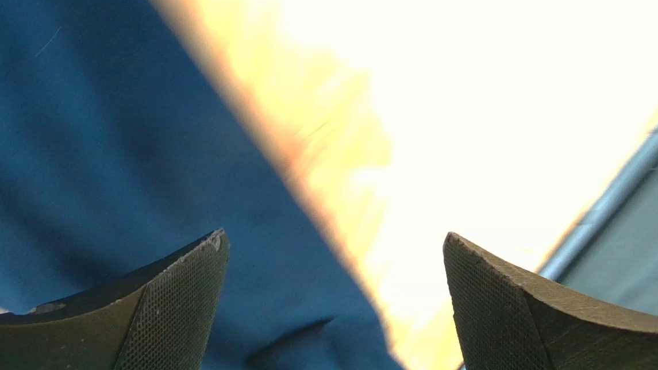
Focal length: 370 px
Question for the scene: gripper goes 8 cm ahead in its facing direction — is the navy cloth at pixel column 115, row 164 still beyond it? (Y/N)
N.
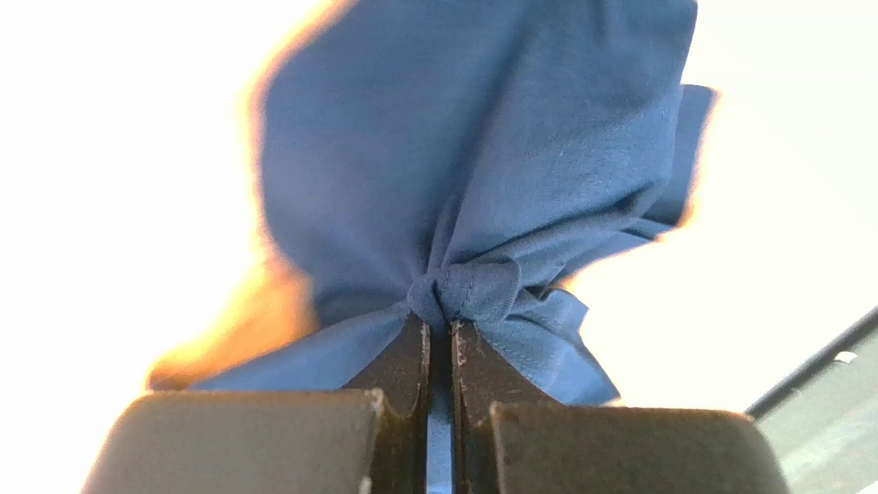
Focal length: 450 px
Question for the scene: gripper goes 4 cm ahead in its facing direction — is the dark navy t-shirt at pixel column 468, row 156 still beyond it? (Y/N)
Y.
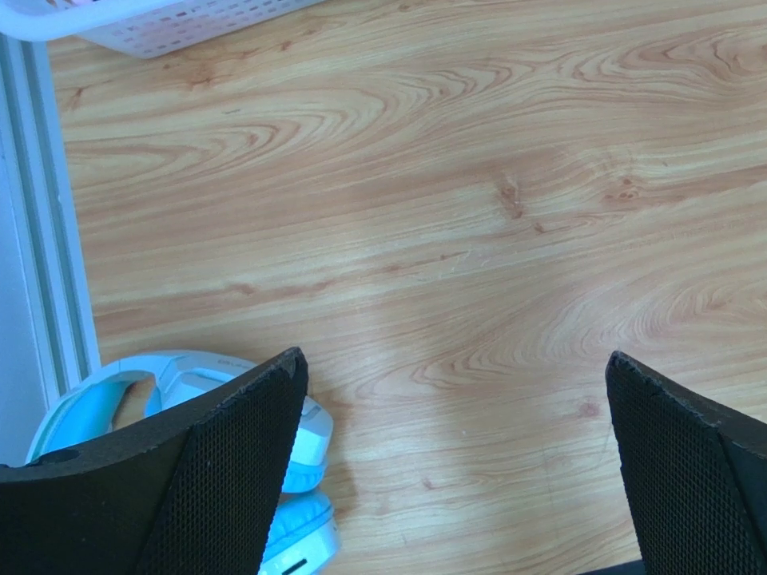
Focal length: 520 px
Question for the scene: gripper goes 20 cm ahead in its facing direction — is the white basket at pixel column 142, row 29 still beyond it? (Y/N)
Y.
